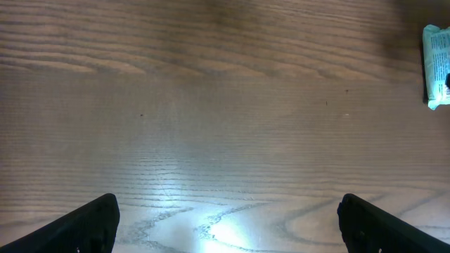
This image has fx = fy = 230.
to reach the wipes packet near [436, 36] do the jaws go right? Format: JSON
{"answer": true}
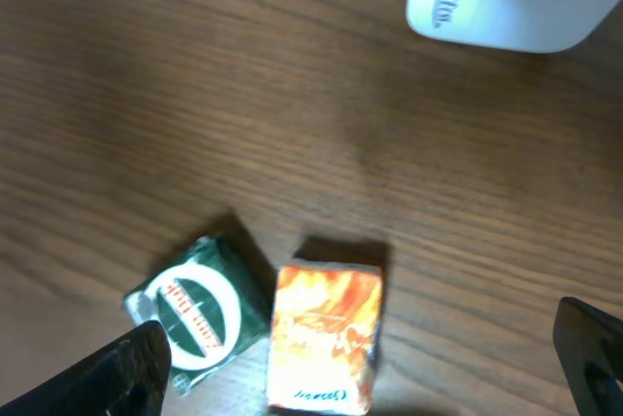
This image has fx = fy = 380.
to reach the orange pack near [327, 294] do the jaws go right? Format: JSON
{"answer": false}
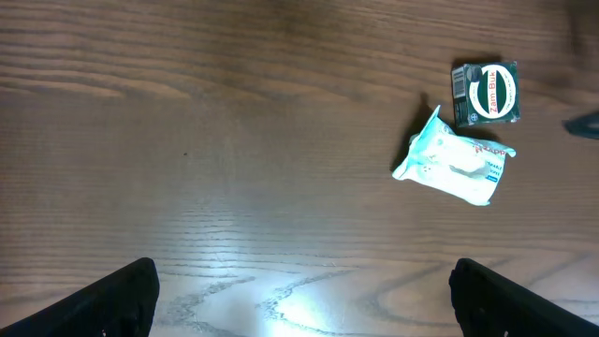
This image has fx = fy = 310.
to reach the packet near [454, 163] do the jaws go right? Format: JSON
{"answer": true}
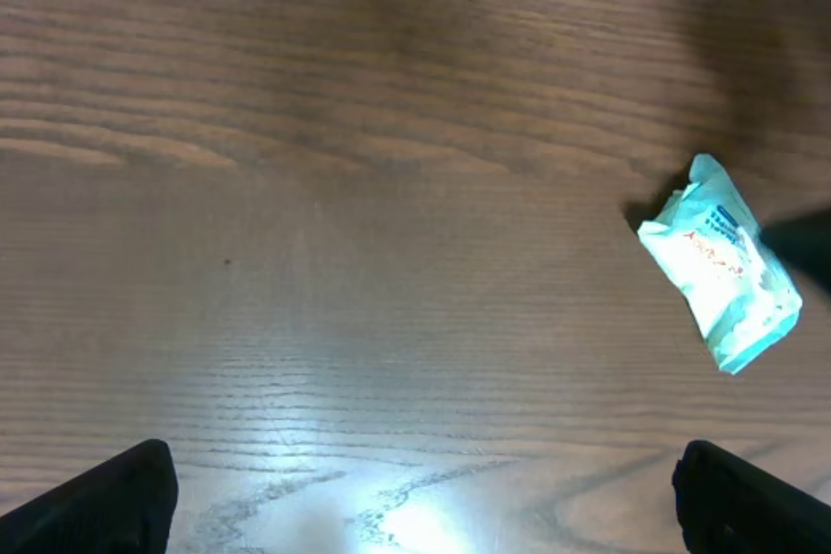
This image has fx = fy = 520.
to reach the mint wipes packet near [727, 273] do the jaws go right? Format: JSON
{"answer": true}
